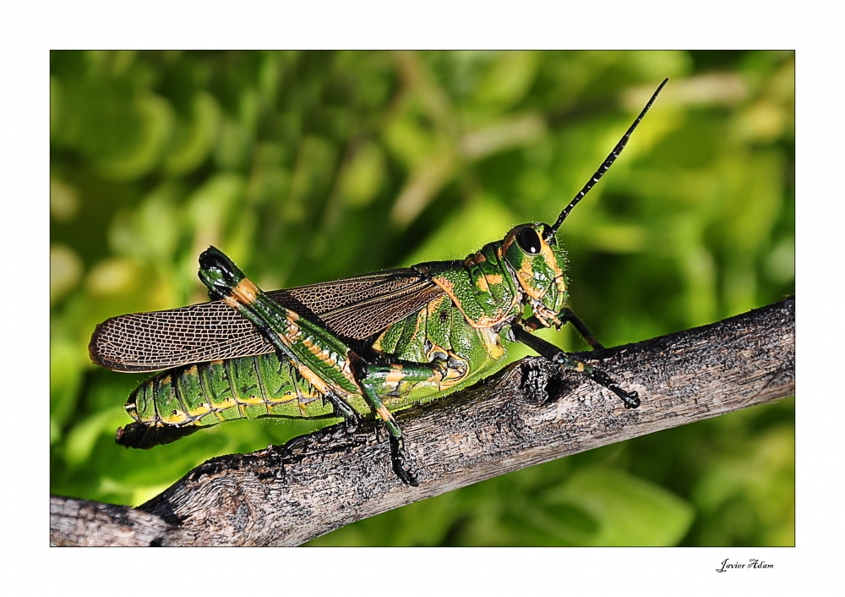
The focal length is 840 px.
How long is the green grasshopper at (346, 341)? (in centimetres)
approx. 4.3 cm

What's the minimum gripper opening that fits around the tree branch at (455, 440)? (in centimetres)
approx. 0.7 cm

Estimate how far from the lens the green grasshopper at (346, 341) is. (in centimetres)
approx. 7.7 cm

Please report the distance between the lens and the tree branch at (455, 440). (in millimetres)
approx. 70 mm

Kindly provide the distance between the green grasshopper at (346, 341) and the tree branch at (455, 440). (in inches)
approx. 0.6 in

